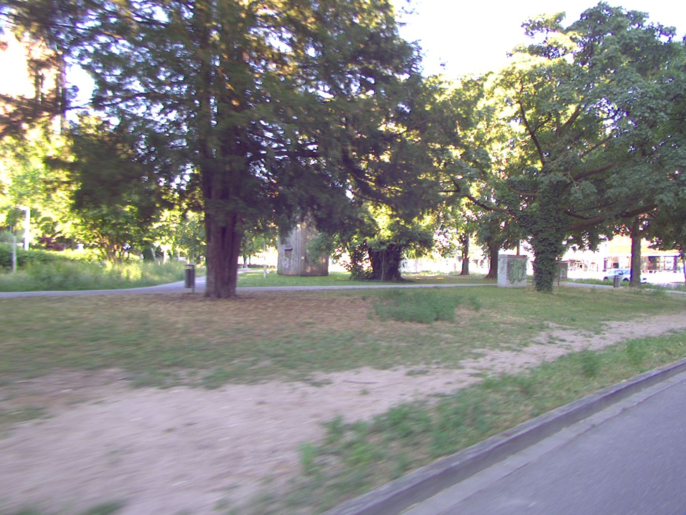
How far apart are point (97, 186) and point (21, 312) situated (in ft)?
9.94

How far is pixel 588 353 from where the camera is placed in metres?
7.76

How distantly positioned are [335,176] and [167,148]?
13.5 feet

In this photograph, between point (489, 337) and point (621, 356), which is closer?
point (621, 356)

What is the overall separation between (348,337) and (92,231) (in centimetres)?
2739

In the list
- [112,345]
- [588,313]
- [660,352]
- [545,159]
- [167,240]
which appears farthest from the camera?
[167,240]

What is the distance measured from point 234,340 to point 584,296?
15.7 meters

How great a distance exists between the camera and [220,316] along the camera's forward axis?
9217 mm

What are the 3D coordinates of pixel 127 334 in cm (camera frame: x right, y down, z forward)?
(-334, 115, 729)

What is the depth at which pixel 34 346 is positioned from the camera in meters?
6.21

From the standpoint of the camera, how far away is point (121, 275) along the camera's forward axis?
20.7 metres

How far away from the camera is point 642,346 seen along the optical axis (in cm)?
838

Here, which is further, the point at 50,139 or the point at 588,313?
the point at 588,313

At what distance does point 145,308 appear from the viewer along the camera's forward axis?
32.9ft

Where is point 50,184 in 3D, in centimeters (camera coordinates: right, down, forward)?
(-785, -187, 1260)

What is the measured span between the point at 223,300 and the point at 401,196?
5.10 metres

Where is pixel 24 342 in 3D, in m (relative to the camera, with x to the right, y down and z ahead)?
(-4.32, 1.11, 6.33)

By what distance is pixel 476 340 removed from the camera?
8.48 metres

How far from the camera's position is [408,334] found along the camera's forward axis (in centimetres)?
878

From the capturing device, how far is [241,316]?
30.5 feet

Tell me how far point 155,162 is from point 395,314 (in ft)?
18.8

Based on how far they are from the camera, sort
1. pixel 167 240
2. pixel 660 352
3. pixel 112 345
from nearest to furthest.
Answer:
pixel 112 345, pixel 660 352, pixel 167 240

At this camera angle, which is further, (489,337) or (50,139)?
(50,139)
